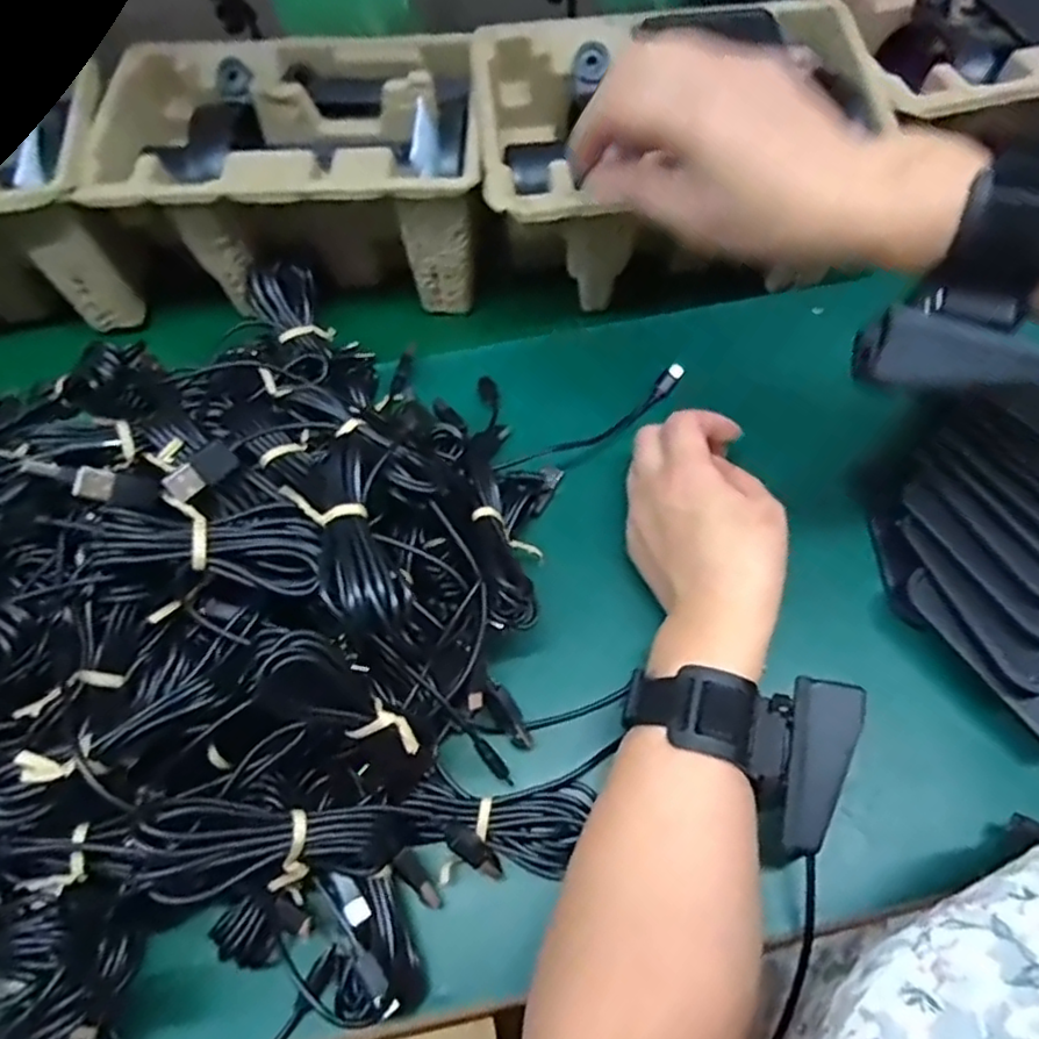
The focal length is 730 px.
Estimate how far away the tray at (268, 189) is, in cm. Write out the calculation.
Opposite edges: (79, 179), (480, 179)
Physical size ≈ 25.8 cm
Size in pixels = 480 − 79 = 401 px
Depth = focal length × physical size / size in pixels = 730 × 25.8 / 401 = 47.0 cm
